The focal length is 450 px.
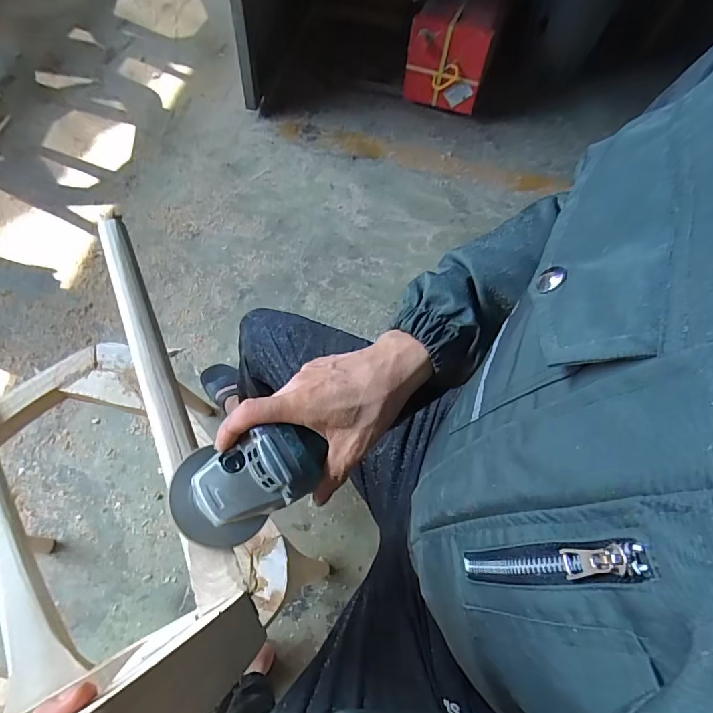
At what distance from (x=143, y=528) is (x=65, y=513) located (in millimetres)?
190

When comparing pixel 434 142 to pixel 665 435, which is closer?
pixel 665 435

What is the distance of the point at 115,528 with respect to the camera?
1008mm

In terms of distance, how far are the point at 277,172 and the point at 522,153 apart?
865 millimetres

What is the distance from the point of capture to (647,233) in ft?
0.635

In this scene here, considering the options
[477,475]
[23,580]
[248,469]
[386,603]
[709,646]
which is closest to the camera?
[709,646]

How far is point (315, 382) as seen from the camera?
360mm

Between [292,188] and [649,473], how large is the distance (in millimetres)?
1465

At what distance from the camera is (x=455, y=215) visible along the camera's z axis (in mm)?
1505

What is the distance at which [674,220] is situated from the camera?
0.186m

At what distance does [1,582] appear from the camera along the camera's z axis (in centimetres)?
53.2

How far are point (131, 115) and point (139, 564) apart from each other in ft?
4.594

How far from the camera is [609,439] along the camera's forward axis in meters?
0.161

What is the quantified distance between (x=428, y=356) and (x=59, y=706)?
307 millimetres

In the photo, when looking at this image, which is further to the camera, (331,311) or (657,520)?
(331,311)

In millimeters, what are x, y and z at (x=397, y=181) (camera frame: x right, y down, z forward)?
(130, -563, 1529)

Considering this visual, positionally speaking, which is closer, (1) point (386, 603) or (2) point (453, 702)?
(2) point (453, 702)

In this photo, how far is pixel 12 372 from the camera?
45.49 inches

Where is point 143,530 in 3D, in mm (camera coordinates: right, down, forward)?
(-497, 408, 1008)

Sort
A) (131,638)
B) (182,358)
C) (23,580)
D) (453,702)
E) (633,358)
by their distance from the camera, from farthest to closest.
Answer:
(182,358) > (131,638) > (23,580) > (453,702) > (633,358)

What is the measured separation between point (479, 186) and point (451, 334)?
1365 millimetres

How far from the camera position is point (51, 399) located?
0.679 metres

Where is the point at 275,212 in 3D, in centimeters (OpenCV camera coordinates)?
(-25.1, -43.8, 141.7)
